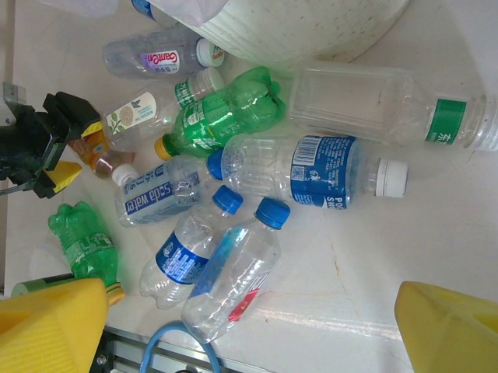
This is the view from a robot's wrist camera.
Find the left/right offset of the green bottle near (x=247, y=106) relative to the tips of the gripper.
0.3 centimetres to the left
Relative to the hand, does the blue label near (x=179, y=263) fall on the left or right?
left
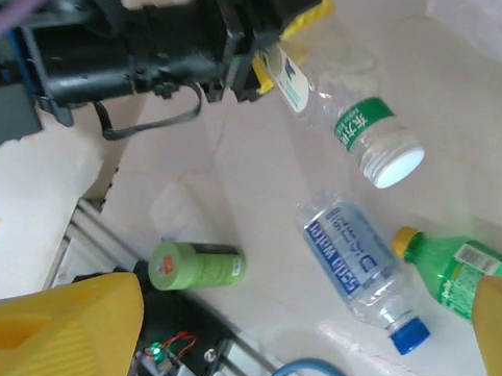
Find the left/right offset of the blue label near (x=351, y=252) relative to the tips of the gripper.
4.1 centimetres to the right
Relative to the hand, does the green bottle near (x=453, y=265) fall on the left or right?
right
